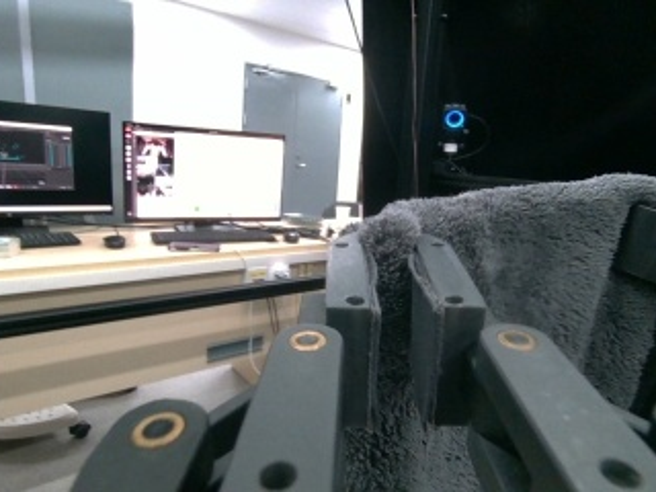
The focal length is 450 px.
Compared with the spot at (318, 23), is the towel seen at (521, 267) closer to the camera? Yes.
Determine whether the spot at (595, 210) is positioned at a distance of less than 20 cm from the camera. Yes.
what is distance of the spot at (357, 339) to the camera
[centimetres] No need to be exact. Its depth is about 8 cm.
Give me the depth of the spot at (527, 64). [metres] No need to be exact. Estimated at 1.23 m.
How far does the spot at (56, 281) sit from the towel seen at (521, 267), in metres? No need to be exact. approx 1.29 m
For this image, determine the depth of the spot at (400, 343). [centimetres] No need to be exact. Looks like 10 cm.
